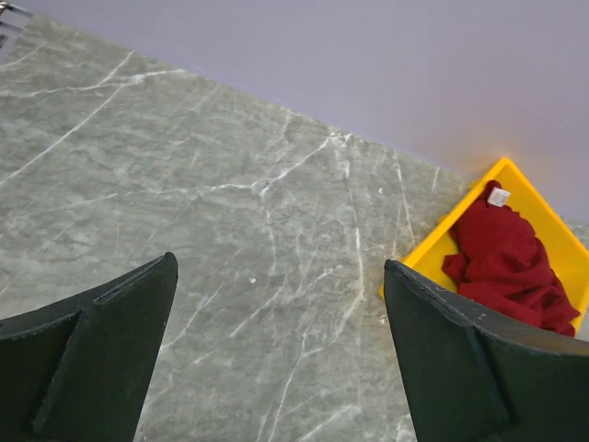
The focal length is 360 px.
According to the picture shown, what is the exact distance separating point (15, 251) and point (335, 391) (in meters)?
0.352

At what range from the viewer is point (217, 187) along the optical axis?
1.452ft

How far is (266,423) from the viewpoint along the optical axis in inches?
14.11

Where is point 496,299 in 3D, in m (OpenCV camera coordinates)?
(0.257, 0.096, 0.451)

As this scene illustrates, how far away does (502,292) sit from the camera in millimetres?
477

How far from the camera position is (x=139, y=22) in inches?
17.66

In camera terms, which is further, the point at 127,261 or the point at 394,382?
the point at 394,382

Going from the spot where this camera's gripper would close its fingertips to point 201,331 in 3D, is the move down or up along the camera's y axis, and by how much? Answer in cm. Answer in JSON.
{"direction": "down", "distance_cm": 9.4}

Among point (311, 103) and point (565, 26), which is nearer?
point (565, 26)

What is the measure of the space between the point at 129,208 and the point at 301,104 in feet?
0.967

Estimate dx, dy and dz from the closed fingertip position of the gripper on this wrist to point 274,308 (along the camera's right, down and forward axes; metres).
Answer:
(-0.015, 0.079, 0.261)

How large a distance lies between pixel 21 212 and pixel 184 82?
256 millimetres

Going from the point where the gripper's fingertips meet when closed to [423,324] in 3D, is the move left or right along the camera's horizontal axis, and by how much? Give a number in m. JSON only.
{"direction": "right", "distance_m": 0.044}

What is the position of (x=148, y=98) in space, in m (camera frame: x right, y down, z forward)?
(-0.183, -0.157, 0.453)

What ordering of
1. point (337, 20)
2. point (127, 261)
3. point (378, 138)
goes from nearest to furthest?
point (127, 261)
point (337, 20)
point (378, 138)

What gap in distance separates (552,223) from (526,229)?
123 mm

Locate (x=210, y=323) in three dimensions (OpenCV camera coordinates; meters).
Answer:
(-0.087, 0.105, 0.376)

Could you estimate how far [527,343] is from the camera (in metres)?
0.067

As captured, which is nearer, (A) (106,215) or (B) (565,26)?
(A) (106,215)

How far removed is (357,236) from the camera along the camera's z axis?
0.499 meters

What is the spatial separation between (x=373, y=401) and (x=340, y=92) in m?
0.410

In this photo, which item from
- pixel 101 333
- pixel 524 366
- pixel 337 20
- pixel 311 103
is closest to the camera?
pixel 524 366

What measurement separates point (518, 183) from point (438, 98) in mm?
234

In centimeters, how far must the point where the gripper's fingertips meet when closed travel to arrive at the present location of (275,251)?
29.1

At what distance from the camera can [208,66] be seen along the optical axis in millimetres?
500

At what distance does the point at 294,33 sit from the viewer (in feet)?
1.467

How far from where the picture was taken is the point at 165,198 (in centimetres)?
41.0
